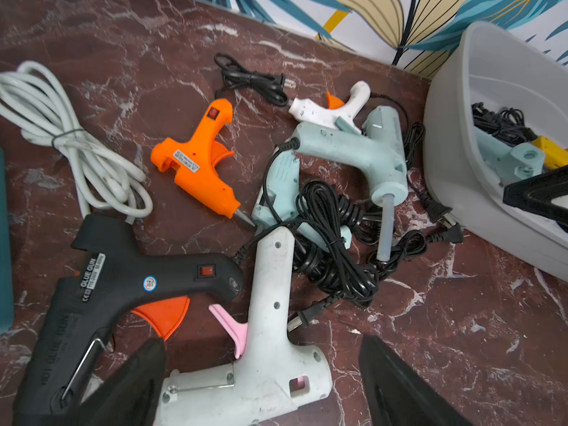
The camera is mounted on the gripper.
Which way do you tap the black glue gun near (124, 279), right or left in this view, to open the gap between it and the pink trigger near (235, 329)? left
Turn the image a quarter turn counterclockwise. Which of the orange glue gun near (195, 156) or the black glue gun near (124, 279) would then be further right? the black glue gun
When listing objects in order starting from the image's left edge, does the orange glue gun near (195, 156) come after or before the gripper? before
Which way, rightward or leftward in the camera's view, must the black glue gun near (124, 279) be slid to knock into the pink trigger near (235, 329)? rightward
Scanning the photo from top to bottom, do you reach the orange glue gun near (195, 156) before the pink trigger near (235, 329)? yes
